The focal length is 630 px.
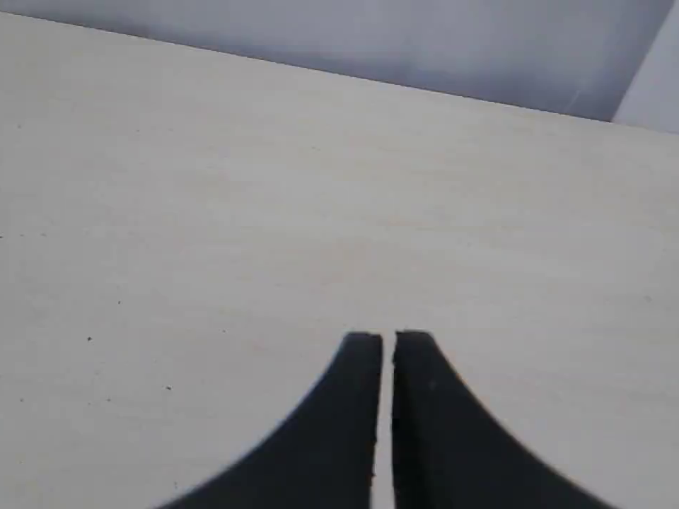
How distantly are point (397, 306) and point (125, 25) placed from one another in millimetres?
501

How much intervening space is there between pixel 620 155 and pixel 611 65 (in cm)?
10.9

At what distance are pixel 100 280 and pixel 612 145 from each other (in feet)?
1.690

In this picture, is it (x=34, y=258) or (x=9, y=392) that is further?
(x=34, y=258)

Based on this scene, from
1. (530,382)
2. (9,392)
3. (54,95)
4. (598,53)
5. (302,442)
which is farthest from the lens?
(598,53)

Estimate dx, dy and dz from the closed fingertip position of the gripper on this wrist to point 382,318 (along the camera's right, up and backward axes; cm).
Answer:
(1.7, -1.5, -25.8)

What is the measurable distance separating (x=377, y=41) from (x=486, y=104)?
136 mm

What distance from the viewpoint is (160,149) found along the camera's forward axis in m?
0.499

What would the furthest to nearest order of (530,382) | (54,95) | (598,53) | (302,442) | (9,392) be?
1. (598,53)
2. (54,95)
3. (530,382)
4. (9,392)
5. (302,442)

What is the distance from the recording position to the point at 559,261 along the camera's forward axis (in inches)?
18.02

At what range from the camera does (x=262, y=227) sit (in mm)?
437

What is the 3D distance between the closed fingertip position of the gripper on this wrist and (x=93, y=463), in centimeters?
20.8

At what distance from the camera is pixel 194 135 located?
525mm

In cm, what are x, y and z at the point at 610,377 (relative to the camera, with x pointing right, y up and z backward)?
(16.0, -7.3, -36.8)

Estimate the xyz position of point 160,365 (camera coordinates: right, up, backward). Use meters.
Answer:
(-0.091, -0.056, -0.330)

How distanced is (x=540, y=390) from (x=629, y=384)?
0.195 feet

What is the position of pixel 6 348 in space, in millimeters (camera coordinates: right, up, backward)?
(-163, -46, -324)

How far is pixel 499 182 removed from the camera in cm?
54.1

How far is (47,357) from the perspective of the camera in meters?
0.324

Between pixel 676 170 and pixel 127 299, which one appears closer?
pixel 127 299

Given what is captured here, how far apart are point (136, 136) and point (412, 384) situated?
1.515ft

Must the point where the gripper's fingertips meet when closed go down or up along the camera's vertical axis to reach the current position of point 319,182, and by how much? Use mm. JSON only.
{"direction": "up", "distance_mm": 80}

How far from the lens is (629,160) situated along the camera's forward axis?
2.042 ft

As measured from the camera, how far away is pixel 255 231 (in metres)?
0.432

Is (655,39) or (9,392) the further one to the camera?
(655,39)

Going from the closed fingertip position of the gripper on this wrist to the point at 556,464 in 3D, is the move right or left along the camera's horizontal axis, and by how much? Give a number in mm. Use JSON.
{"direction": "right", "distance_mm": 98}

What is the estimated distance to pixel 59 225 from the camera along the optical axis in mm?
407
